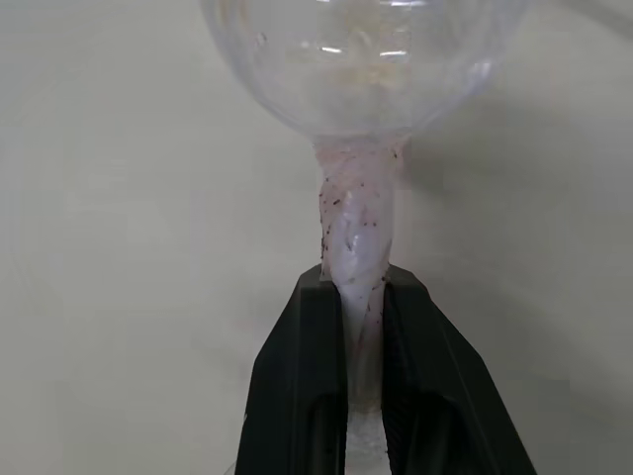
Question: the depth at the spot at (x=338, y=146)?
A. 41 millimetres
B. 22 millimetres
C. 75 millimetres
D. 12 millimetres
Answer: C. 75 millimetres

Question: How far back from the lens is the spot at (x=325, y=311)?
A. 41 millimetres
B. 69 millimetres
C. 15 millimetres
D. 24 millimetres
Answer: B. 69 millimetres

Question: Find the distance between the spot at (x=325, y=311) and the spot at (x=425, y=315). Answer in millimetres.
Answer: 18 millimetres

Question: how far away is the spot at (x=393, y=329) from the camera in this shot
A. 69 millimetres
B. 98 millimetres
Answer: A. 69 millimetres

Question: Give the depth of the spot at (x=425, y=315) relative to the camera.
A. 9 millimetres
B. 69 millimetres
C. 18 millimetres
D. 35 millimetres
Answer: B. 69 millimetres

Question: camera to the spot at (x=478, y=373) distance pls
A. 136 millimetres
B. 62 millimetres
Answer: B. 62 millimetres

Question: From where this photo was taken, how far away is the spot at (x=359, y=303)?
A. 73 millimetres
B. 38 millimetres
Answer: A. 73 millimetres

